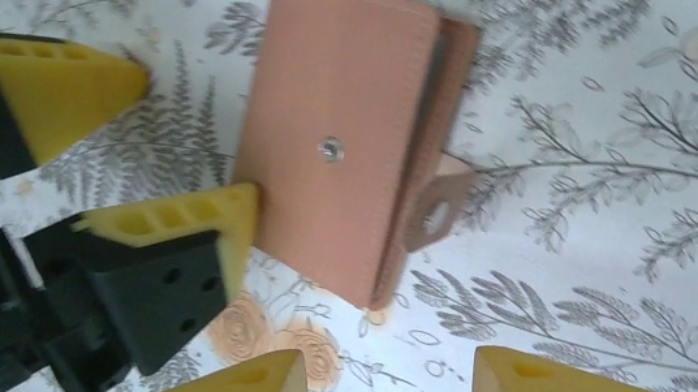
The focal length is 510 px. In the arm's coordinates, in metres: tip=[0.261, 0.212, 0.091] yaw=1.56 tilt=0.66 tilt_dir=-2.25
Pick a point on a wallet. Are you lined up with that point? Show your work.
Wallet: pixel (361, 68)
Spot straight below the gripper: (515, 279)
Offset right in the image: about -0.043 m
Offset up in the image: about 0.068 m
Image right, in the arm's axes = (cos(yaw), sin(yaw)) = (cos(1.56), sin(1.56)) = (0.011, 1.000)
Image up, in the arm's axes = (-sin(yaw), cos(yaw)) = (-1.000, 0.011)
Move = offset right * image right + offset up * image up = -0.043 * (0.011, 1.000) + 0.068 * (-1.000, 0.011) = (-0.068, -0.042) m
Goal = tip + move = (0.261, 0.212) + (-0.068, -0.042) = (0.193, 0.170) m
Distance to move = sqrt((-0.068)^2 + (-0.042)^2) = 0.080 m
Lined up (within 0.02 m)? 0.080 >= 0.02, so no
